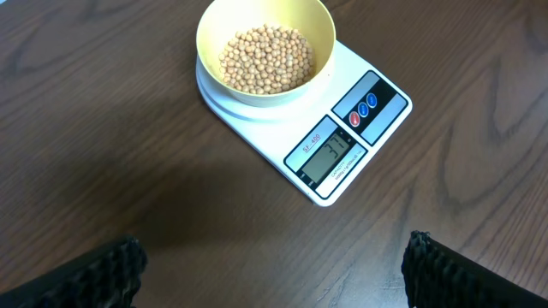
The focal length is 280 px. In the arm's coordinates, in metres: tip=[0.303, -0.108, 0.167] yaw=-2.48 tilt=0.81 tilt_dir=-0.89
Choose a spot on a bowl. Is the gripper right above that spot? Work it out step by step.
Bowl: at (231, 16)
Going straight down, the gripper lands at: (278, 255)
Offset right in the picture: about -0.045 m
Offset up in the picture: about 0.215 m
Picture right, in the arm's axes = (cos(yaw), sin(yaw)) = (cos(-2.48), sin(-2.48)) = (-0.789, -0.614)
Picture up, in the arm's axes = (-sin(yaw), cos(yaw)) = (0.614, -0.789)
Move = offset right * picture right + offset up * picture up = -0.045 * (-0.789, -0.614) + 0.215 * (0.614, -0.789) = (0.168, -0.142) m
New position = tip + move = (0.303, -0.108) + (0.168, -0.142) = (0.471, -0.250) m
Length of the move = sqrt(0.168^2 + (-0.142)^2) = 0.220 m
Lined up (within 0.02 m)? 0.220 >= 0.02, so no
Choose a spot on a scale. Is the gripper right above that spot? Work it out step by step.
Scale: at (318, 135)
Going straight down, the gripper lands at: (278, 255)
Offset right in the picture: about 0.040 m
Offset up in the picture: about 0.111 m
Picture right, in the arm's axes = (cos(yaw), sin(yaw)) = (cos(-2.48), sin(-2.48)) = (-0.789, -0.614)
Picture up, in the arm's axes = (-sin(yaw), cos(yaw)) = (0.614, -0.789)
Move = offset right * picture right + offset up * picture up = 0.040 * (-0.789, -0.614) + 0.111 * (0.614, -0.789) = (0.037, -0.112) m
New position = tip + move = (0.303, -0.108) + (0.037, -0.112) = (0.340, -0.220) m
Length of the move = sqrt(0.037^2 + (-0.112)^2) = 0.118 m
Lined up (within 0.02 m)? 0.118 >= 0.02, so no
